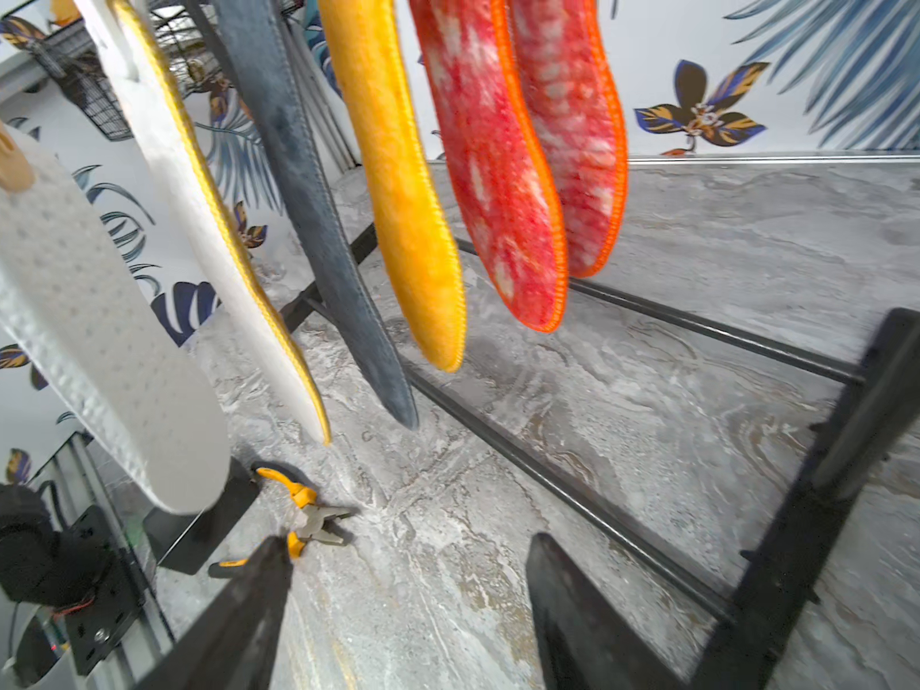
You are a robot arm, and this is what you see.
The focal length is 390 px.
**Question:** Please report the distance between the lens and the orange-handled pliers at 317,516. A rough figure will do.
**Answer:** 37 cm

